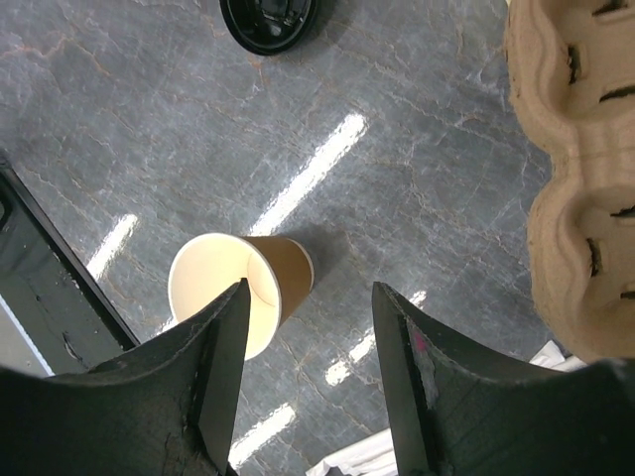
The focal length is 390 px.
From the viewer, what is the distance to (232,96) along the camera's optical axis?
1.118ft

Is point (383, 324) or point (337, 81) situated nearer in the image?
point (383, 324)

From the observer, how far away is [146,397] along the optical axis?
59 mm

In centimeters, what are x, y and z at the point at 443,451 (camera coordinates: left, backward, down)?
(-2.4, -7.2, 4.0)

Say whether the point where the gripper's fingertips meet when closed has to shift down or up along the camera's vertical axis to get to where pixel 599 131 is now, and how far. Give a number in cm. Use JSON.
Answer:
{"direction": "up", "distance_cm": 7.1}

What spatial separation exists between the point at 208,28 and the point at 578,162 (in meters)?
0.310

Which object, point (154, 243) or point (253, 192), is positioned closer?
point (253, 192)

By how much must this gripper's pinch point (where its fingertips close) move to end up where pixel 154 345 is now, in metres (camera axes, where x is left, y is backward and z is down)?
(0.035, 0.060, 0.004)

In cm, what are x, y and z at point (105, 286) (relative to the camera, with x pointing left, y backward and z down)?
(23.3, -42.7, 5.2)

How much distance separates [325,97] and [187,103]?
5.42 inches

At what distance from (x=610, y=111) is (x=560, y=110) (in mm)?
23

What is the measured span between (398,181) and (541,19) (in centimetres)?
13.8

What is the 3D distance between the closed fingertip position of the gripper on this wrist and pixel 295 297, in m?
0.134

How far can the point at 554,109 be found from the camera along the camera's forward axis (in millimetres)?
185

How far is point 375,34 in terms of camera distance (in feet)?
0.951

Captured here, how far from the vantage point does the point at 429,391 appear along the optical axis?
0.079 metres

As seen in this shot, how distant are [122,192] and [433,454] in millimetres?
405

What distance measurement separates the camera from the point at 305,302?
33.9cm

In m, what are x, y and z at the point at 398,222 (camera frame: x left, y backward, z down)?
(-0.064, -0.300, -0.013)

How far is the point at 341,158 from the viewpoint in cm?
31.1

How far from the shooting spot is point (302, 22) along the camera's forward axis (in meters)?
0.286

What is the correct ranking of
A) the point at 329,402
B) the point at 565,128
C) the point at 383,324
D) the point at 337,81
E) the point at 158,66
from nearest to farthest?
the point at 383,324, the point at 565,128, the point at 337,81, the point at 329,402, the point at 158,66

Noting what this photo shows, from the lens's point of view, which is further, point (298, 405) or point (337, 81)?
point (298, 405)

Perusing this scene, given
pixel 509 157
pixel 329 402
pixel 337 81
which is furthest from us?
pixel 329 402

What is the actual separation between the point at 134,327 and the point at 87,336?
0.074 metres

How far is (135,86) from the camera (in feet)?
1.244

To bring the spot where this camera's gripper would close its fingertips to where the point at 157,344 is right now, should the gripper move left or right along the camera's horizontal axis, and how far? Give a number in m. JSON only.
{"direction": "left", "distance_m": 0.035}
